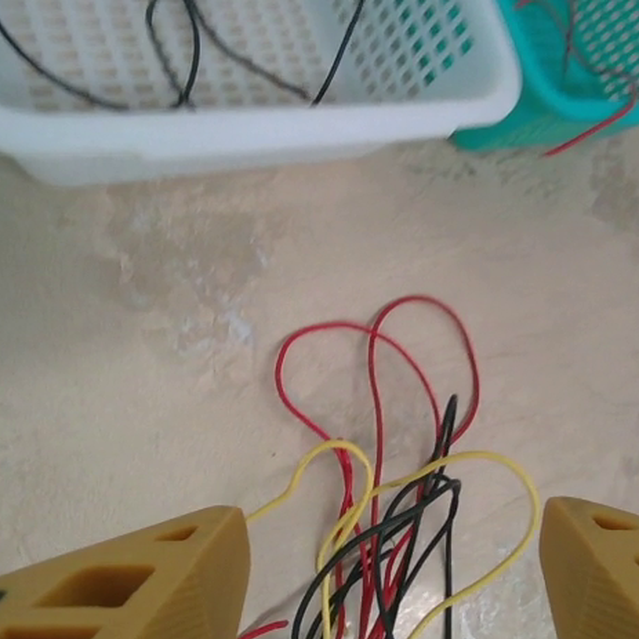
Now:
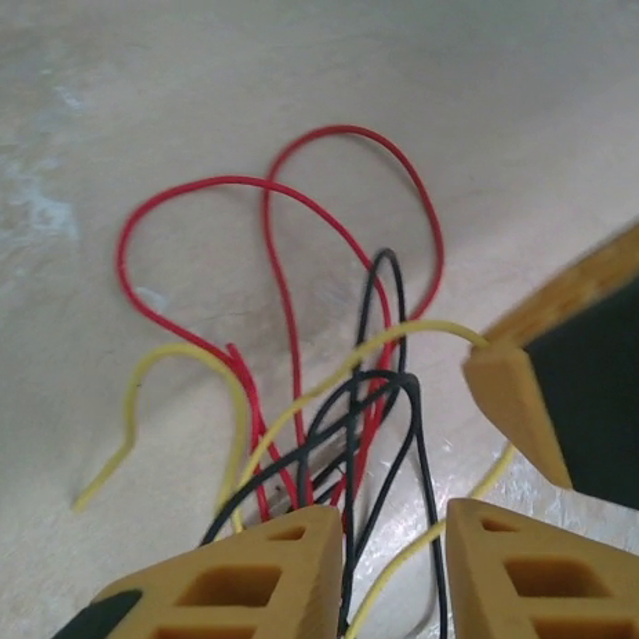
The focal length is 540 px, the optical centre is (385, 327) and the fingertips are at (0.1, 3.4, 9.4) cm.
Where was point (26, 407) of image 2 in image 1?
[205, 457]
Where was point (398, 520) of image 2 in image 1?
[425, 587]
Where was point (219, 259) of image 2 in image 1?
[335, 376]
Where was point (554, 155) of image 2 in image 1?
[560, 334]
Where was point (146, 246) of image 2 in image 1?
[292, 360]
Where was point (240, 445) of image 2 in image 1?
[330, 510]
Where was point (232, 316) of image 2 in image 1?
[337, 417]
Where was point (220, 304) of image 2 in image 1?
[331, 407]
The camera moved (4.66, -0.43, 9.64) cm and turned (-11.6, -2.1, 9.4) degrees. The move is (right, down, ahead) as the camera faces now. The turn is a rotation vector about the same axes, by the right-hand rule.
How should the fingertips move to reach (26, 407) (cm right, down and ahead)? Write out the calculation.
Match in image 1: (205, 457)
Lens distortion: small
Without the rotation = (205, 457) rotated by (11.6, 2.1, -9.4) degrees = (246, 370)
Parallax in x = 246 - 26 = 220 px
Pixels from centre = 246 - 385 = -139 px
Depth = (focal length × move right - pixels from centre × move ahead) / parallax = (540 × 4.66 - (-139) × 9.64) / 220 = (2516.4 - (-1339.96)) / 220 = 3856.36 / 220 = 17.5 cm
Right of the camera ≈ -11.8 cm
Down from the camera ≈ 2.6 cm
From the fingertips = (right, down, depth) - fingertips = (-11.8, 2.6, 17.5) - (0.1, 3.4, 9.4) = (-11.9, -0.8, 8.1) cm
Between the fingers? no
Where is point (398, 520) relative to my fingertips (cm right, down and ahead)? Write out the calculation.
Match in image 1: (425, 587)
Lens distortion: small
Without the rotation = (425, 587) rotated by (11.6, 2.1, -9.4) degrees = (472, 453)
Parallax in x = 472 - 398 = 74 px
Pixels from centre = 472 - 385 = 87 px
Depth = (focal length × move right - pixels from centre × move ahead) / parallax = (540 × 4.66 - 87 × 9.64) / 74 = (2516.4 - 838.68) / 74 = 1677.72 / 74 = 22.7 cm
Right of the camera = (x - centre x) × depth / focal length = (398 - 385) × 22.7 / 540 = 0.5 cm
Down from the camera = (y - centre y) × depth / focal length = (520 - 327) × 22.7 / 540 = 8.1 cm
From the fingertips = (right, down, depth) - fingertips = (0.5, 8.1, 22.7) - (0.1, 3.4, 9.4) = (0.4, 4.7, 13.3) cm
Between the fingers? no
